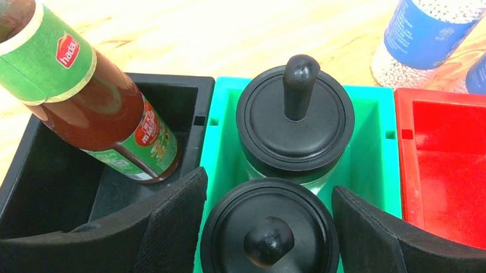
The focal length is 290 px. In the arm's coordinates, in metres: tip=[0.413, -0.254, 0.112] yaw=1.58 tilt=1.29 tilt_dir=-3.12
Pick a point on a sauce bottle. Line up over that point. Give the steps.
Sauce bottle: at (73, 88)
Where the gripper would land: (268, 188)
Gap right in the picture ≈ -0.090 m
Gap up in the picture ≈ 0.036 m
Picture right, in the arm's axes = (cos(yaw), sin(yaw)) = (cos(1.58), sin(1.58)) = (-0.009, 1.000)
Picture up, in the arm's axes = (-sin(yaw), cos(yaw)) = (-1.000, -0.009)
Move = gap right · picture right + gap up · picture up = -0.090 · (-0.009, 1.000) + 0.036 · (-1.000, -0.009) = (-0.035, -0.090) m
Target = tip + move = (0.413, -0.254) + (-0.035, -0.090) = (0.378, -0.344) m
Length of the move = √((-0.035)² + (-0.090)²) = 0.097 m
Lined up before moving (within 0.02 m)? 0.097 ≥ 0.02, so no
